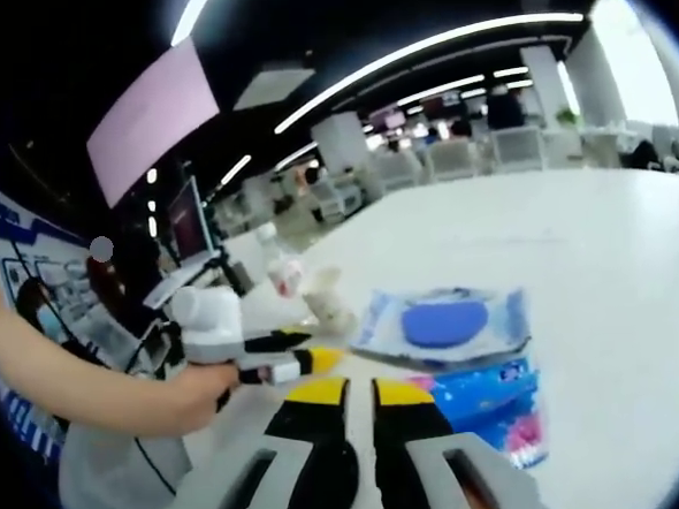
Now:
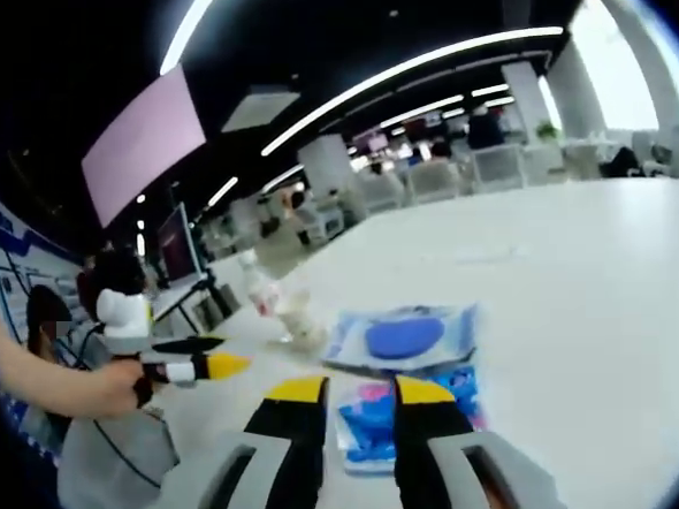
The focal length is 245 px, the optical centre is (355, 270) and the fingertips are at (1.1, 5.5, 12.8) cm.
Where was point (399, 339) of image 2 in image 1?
[440, 325]
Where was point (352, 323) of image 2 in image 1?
[386, 304]
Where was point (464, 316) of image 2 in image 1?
[510, 301]
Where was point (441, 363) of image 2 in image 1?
[490, 354]
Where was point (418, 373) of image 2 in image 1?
[463, 366]
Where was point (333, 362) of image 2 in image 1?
[365, 350]
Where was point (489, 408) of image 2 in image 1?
[549, 405]
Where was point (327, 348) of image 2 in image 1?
[358, 333]
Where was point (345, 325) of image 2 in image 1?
[378, 307]
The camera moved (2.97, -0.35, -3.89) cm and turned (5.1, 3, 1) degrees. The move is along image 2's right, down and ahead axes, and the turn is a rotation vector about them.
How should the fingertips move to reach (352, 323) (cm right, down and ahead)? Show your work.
Same point in image 1: (386, 304)
Lens distortion: small
With the camera's turn undone = (386, 304) rotated by (-5.1, -3, -1) degrees = (374, 326)
Disparity in x = 374 - 352 = 22 px
Pixels from centre = 374 - 355 = 19 px
Depth = (focal length · move right - pixels from centre · move ahead) / disparity = (245 · 2.97 - 19 · (-3.89)) / 22 = (727.65 - (-73.91)) / 22 = 801.56 / 22 = 36.4 cm
Right of the camera = (x - centre x) · depth / focal length = (352 - 355) · 36.4 / 245 = -0.4 cm
Down from the camera = (y - centre y) · depth / focal length = (323 - 270) · 36.4 / 245 = 7.9 cm
Offset = (right, down, depth) - fingertips = (-0.4, 7.9, 36.4) - (1.1, 5.5, 12.8) = (-1.5, 2.4, 23.6) cm
Between the fingers? no
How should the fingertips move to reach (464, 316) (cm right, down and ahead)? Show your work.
Same point in image 1: (510, 301)
Lens distortion: too large to triangulate
Estimated depth ≈ 29.1 cm
Right of the camera ≈ 14.1 cm
Down from the camera ≈ 5.9 cm
Offset = (right, down, depth) - fingertips = (14.1, 5.9, 29.1) - (1.1, 5.5, 12.8) = (13.0, 0.4, 16.3) cm
Between the fingers? no
